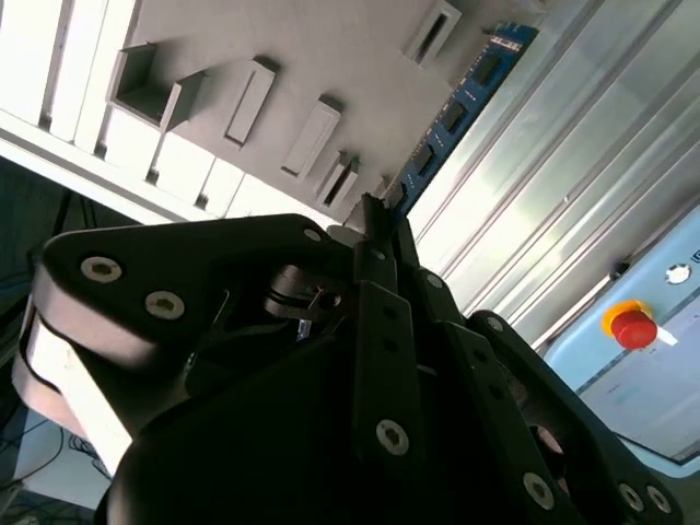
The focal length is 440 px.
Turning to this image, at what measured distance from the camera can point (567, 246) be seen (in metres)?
0.342

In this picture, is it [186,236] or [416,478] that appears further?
[186,236]

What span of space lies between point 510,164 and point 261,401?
287 millimetres

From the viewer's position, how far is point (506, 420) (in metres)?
0.080

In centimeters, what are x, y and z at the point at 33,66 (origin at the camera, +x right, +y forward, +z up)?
(-21.1, 28.7, 12.9)

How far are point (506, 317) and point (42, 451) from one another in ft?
6.373

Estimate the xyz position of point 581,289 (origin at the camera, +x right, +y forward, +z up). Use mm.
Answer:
(196, 362, -25)

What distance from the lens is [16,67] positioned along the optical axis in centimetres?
28.8

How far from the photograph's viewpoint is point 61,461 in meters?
1.668

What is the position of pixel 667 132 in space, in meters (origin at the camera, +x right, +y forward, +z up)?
(0.219, 0.294, 0.087)

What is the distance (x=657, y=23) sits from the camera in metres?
0.261

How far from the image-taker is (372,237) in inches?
5.55

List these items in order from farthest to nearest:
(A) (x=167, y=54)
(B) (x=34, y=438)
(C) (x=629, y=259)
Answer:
(B) (x=34, y=438) → (C) (x=629, y=259) → (A) (x=167, y=54)

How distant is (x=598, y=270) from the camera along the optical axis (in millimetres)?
353

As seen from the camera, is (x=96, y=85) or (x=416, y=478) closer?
(x=416, y=478)

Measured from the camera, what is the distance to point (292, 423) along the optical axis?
0.068m

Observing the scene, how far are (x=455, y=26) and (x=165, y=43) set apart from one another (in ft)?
0.593

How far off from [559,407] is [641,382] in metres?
0.349

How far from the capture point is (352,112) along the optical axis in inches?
11.37

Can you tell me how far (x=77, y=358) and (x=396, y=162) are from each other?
262 millimetres

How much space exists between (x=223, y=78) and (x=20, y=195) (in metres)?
1.260

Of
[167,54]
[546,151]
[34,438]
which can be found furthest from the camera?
[34,438]

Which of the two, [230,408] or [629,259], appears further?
[629,259]
